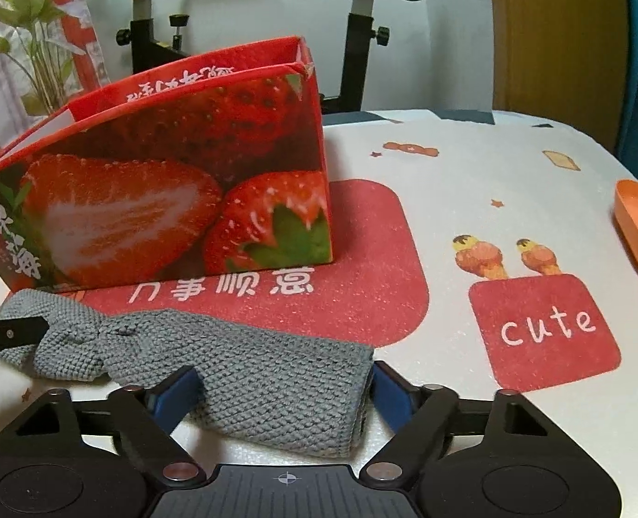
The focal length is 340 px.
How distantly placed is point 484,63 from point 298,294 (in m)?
0.686

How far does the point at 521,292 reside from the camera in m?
0.191

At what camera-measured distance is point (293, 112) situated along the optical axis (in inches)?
6.26

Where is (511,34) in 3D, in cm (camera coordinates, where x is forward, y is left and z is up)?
(44.1, -34.7, 39.8)

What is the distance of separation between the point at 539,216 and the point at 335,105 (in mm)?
739

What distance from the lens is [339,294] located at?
0.685ft

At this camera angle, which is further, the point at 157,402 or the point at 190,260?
the point at 190,260

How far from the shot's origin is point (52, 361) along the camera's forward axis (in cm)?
16.3

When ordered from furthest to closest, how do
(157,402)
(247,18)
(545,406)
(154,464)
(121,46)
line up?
(247,18), (121,46), (545,406), (157,402), (154,464)

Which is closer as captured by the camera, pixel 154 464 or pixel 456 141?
pixel 154 464

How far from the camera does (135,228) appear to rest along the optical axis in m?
0.199

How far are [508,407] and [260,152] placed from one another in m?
0.157

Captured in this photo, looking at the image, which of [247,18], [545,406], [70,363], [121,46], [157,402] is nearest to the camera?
[157,402]

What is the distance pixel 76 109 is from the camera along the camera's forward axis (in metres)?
0.330

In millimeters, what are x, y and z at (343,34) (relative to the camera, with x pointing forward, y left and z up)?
(962, -98, 739)

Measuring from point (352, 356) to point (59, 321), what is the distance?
185mm

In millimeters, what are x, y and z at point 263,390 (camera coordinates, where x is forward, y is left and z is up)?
(136, 22, -55)

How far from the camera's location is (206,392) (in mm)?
139

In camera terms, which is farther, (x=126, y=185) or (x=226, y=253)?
(x=226, y=253)

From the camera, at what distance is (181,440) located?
138 mm

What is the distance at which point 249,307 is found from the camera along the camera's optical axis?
209 mm

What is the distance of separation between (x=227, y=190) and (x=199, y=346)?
0.086 meters
